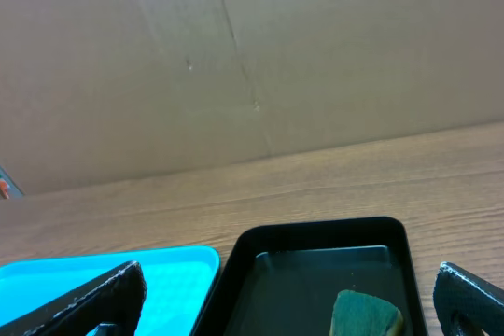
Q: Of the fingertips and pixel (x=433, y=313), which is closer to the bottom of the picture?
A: Pixel (x=433, y=313) is nearer the bottom of the picture than the fingertips.
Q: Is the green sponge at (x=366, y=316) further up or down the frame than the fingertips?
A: In the frame, the green sponge at (x=366, y=316) appears further down.
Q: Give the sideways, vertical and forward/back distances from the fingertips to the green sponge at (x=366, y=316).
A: Should be 2.5 inches to the right, 5.5 inches down and 3.9 inches forward.
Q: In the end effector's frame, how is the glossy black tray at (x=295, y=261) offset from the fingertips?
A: The fingertips will meet the glossy black tray at (x=295, y=261) after a gripper-frame move of 0.3 inches to the right, 7.0 inches down and 8.1 inches forward.
